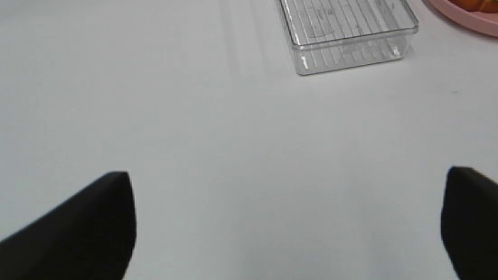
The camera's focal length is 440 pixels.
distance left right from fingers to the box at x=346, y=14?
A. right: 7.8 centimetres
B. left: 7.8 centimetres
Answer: A
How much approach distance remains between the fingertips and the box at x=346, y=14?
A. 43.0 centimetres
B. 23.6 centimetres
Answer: A
